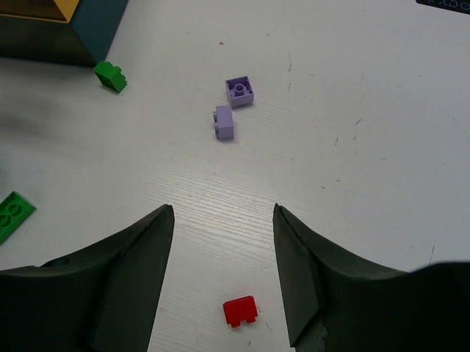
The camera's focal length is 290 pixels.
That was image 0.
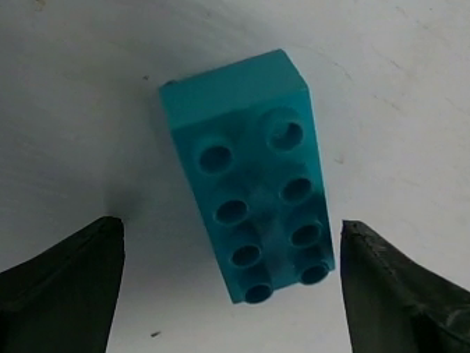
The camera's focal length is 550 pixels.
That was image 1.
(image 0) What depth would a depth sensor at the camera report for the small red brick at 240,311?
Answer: 28 centimeters
